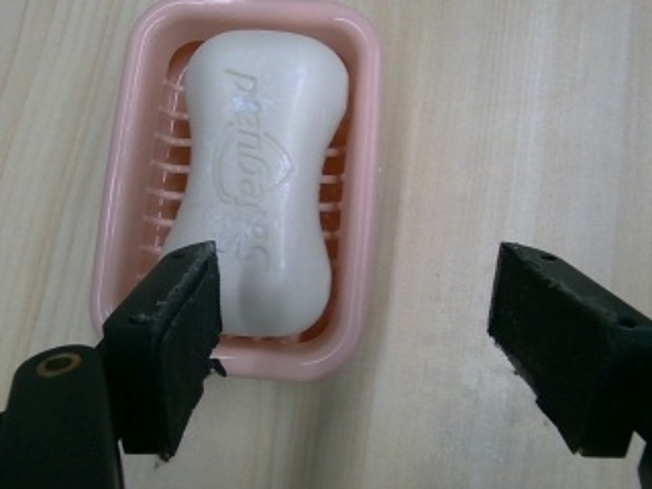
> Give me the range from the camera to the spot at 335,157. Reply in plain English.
Depth: 15.2 centimetres.
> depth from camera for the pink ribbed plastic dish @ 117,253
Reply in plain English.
The camera is 13.8 centimetres from the pink ribbed plastic dish @ 117,253.
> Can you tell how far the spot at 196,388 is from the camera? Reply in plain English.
Roughly 8.1 centimetres from the viewpoint.
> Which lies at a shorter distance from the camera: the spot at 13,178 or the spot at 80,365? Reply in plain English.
Looks like the spot at 80,365.
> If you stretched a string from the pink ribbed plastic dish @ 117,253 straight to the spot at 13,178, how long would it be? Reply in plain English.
7.2 centimetres
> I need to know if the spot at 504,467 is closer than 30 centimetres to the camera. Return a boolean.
True
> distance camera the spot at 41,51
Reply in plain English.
Approximately 17.7 centimetres.
